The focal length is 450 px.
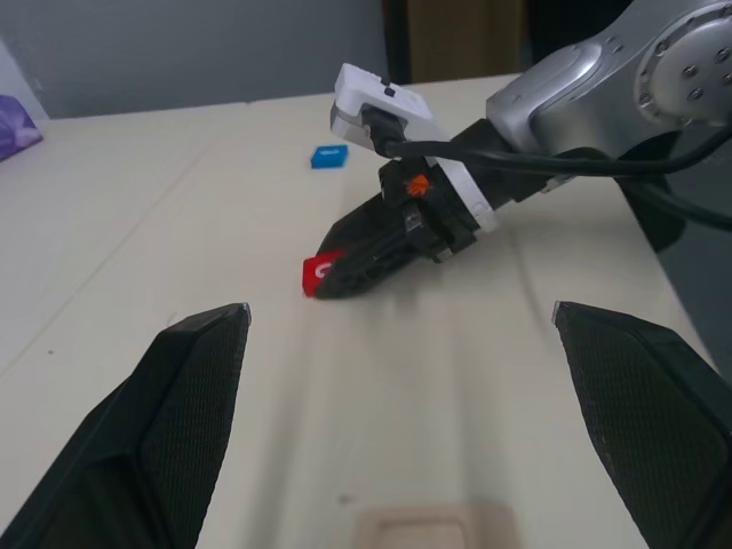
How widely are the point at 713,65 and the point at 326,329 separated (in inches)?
8.91

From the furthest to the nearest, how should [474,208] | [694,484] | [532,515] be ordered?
1. [474,208]
2. [532,515]
3. [694,484]

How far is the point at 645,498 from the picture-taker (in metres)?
0.073

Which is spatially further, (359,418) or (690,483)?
(359,418)

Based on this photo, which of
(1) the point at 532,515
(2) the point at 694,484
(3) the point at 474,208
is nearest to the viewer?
(2) the point at 694,484

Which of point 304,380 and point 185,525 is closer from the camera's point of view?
point 185,525

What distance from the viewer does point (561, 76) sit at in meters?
0.213

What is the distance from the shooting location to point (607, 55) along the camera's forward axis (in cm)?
20.6

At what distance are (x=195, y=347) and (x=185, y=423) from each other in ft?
0.040

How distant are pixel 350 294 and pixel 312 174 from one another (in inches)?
7.48

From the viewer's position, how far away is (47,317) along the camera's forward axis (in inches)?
12.68

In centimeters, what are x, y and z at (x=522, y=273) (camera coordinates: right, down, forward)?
(9.6, -0.2, 27.7)

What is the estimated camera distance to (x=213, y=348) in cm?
8.1

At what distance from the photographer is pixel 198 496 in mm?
72

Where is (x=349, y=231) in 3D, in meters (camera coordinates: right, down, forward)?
(-0.010, -0.028, 0.276)

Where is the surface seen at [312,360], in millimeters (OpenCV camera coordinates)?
(-30, 46, 251)

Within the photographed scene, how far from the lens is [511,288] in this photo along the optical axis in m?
0.269

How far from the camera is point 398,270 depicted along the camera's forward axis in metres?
0.266

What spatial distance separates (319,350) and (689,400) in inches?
8.15

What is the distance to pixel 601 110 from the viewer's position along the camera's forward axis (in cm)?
21.0

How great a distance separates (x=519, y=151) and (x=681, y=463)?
0.615 ft

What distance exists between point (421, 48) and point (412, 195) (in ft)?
2.401
